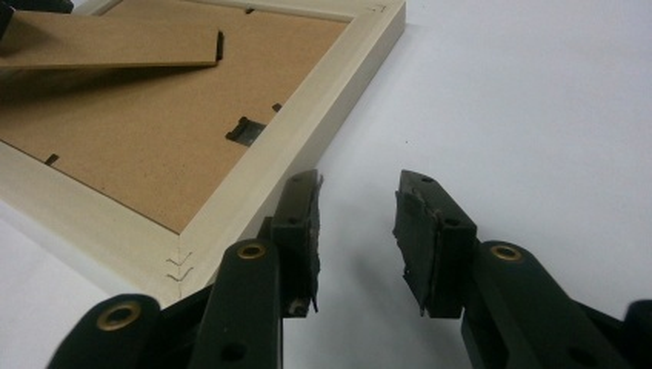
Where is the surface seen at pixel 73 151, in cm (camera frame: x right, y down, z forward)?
(-12.9, -1.7, 16.9)

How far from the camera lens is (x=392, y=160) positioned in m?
0.155

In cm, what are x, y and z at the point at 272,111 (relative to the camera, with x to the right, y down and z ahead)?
(-2.6, -3.6, 16.6)

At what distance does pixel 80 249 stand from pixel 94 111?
4.25 inches

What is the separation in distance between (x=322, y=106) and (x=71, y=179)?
11.6 centimetres

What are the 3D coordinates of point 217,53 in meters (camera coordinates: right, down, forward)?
(-0.065, -0.079, 0.201)

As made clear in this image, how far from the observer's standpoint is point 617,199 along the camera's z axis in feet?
0.420

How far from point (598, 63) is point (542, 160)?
0.246ft

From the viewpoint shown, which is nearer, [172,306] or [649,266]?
[172,306]

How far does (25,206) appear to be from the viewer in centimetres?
14.3

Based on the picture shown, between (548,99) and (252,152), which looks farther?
(548,99)

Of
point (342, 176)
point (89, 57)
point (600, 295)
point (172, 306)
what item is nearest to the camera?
point (172, 306)

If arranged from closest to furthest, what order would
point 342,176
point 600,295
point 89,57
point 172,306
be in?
point 172,306 < point 600,295 < point 342,176 < point 89,57

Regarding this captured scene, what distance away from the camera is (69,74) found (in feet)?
0.707

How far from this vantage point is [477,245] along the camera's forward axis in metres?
0.070

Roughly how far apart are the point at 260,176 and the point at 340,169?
4.5cm

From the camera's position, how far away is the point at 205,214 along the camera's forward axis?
0.368 feet

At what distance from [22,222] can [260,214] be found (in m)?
0.139

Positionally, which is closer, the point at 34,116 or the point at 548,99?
the point at 548,99

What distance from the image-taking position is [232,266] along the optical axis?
65mm

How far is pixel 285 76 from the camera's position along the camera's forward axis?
7.08 inches

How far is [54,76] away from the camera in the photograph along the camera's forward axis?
0.218 m

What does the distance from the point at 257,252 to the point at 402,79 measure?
0.487ft
